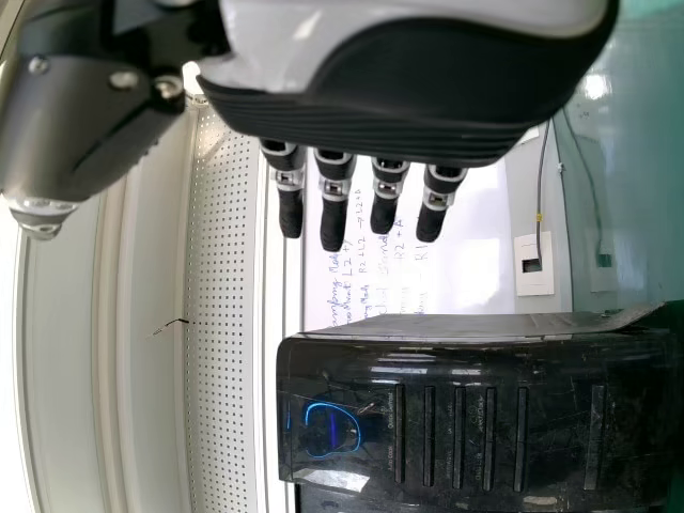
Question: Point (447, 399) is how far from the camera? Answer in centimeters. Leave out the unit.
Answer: 21.9

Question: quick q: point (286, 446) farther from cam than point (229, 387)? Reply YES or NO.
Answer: NO.

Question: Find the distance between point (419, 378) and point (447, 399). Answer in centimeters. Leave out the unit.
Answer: 2.0

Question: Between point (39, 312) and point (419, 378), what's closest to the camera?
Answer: point (419, 378)

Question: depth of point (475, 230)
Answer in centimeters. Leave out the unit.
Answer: 78.4

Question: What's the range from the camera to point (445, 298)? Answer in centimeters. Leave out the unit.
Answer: 79.7

